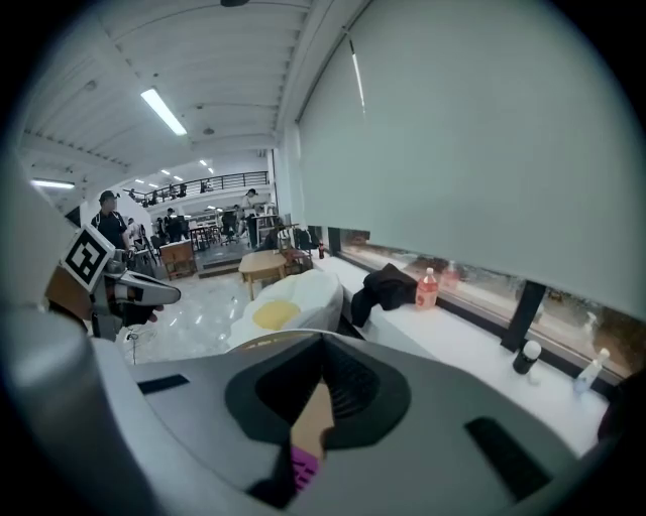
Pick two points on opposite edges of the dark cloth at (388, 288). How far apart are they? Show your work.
True span ≈ 36.9 cm
Endpoints: (351, 306), (412, 278)
Apparent span = √((412 − 351)² + (306 − 278)²) = 67 px
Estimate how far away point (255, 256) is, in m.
1.91
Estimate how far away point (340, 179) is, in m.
1.22
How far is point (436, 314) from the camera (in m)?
0.62
